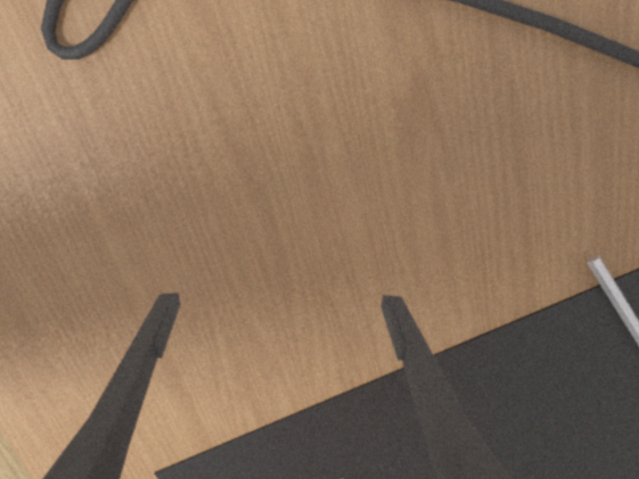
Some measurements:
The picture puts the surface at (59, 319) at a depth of 19 centimeters.
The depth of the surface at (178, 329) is 20 centimeters.
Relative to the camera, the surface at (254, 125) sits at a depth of 17 centimeters.
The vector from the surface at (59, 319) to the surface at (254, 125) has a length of 14 centimeters.
